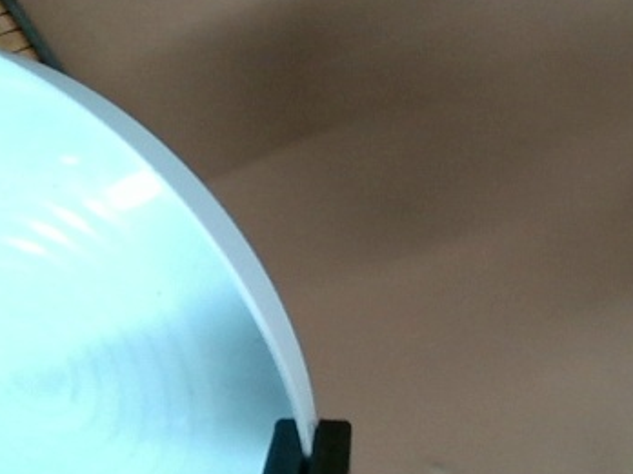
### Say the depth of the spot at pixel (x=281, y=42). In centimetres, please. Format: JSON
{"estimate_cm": 46.3}

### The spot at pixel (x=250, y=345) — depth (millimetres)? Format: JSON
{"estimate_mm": 162}

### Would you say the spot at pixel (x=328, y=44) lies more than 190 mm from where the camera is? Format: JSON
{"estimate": true}

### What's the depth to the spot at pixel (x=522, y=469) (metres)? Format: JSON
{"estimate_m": 0.611}

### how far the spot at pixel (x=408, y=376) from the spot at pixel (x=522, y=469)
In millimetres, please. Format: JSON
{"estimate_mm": 139}

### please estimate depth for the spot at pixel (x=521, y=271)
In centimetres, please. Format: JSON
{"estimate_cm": 51.4}

